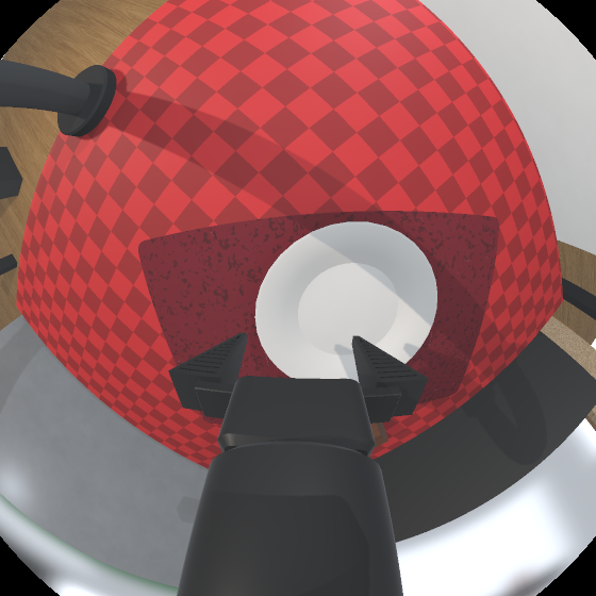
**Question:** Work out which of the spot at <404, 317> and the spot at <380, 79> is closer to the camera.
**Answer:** That would be the spot at <380, 79>.

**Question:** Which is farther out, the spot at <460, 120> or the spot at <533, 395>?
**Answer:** The spot at <533, 395> is the more distant one.

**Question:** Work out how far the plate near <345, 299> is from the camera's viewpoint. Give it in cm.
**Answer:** About 23.2 centimetres.

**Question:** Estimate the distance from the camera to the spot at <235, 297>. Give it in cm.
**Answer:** Somewhere near 23.3 centimetres.

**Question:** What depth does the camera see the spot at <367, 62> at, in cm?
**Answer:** 13.8 centimetres or so.

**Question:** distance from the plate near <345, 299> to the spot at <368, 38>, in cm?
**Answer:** It comes to 27.9 centimetres.

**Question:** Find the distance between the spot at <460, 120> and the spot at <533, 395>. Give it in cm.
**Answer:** Roughly 58.9 centimetres.

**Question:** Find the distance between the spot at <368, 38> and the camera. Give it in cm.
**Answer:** I'd say 12.4 centimetres.

